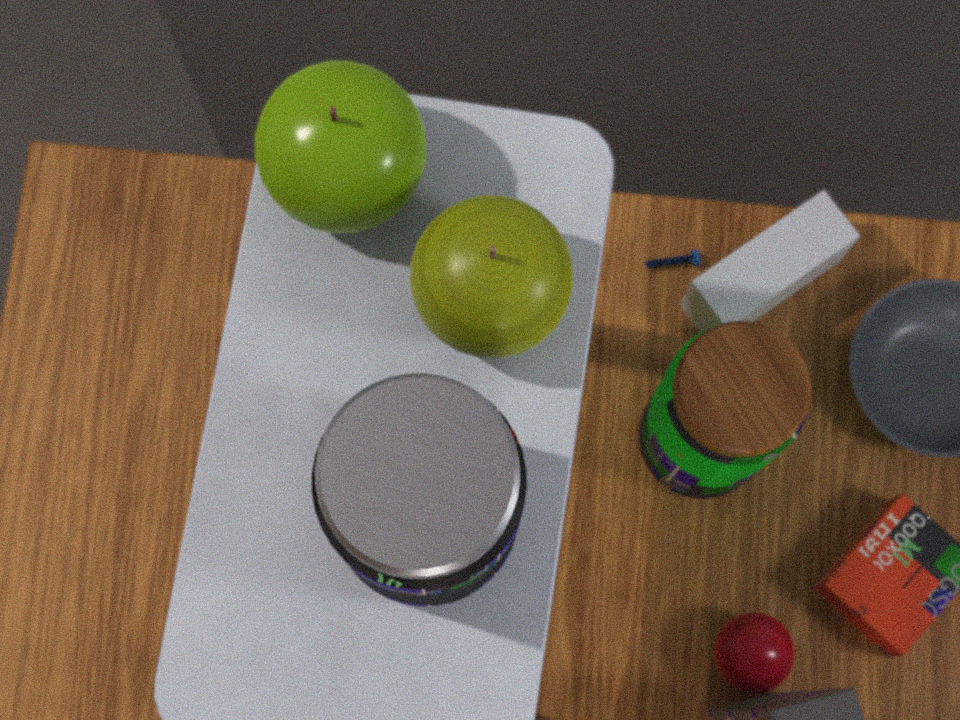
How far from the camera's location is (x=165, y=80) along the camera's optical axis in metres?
1.833

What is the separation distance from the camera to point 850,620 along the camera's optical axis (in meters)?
0.882

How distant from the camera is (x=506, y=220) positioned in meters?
0.598

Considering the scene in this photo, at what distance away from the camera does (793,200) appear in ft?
5.281

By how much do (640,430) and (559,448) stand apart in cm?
26.5

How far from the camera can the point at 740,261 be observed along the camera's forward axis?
0.878m

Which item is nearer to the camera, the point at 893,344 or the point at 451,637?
the point at 451,637

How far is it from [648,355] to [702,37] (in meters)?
0.422

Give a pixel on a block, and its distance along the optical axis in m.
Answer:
[771,265], 0.878 m

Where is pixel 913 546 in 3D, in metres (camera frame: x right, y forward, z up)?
(0.234, 0.866, -0.101)

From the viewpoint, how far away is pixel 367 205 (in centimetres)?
60.9

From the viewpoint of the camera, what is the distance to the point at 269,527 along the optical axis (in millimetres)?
628

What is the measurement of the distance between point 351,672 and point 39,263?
0.413m

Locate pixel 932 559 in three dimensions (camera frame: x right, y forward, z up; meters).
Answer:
(0.244, 0.865, -0.107)

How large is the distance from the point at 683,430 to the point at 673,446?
1.23 inches

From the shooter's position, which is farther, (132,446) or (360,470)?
(132,446)

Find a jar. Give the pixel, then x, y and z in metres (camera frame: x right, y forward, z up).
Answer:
(420, 488), at (-0.019, 0.517, -0.041)

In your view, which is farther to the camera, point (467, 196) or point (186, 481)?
point (186, 481)

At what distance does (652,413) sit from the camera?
834 mm
